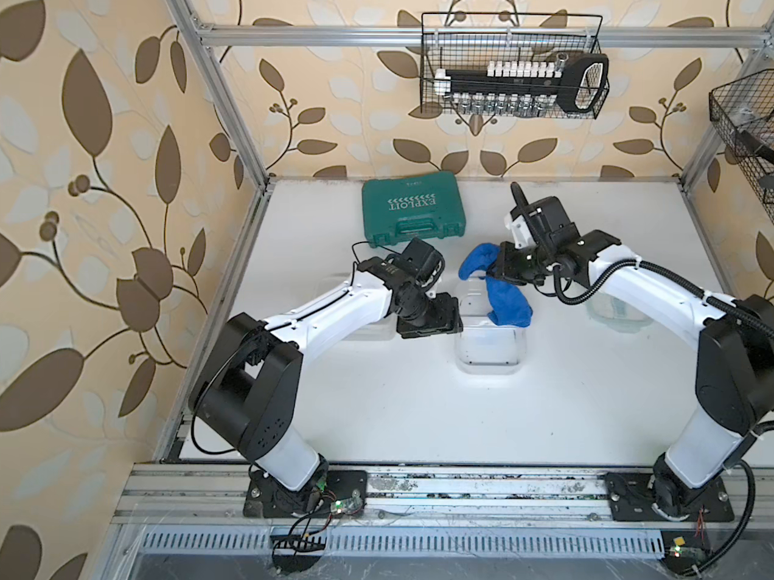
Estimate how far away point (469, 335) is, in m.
0.943
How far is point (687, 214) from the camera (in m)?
1.152
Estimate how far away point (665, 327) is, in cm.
54.9
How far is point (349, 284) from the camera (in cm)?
58.8
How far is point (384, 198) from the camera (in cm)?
112.2
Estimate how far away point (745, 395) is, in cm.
46.3
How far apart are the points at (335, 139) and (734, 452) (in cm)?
101.8
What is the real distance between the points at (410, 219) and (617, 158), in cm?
58.9
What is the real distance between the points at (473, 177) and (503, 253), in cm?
52.2
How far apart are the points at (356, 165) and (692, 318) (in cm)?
93.9
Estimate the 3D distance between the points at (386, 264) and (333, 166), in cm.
64.9
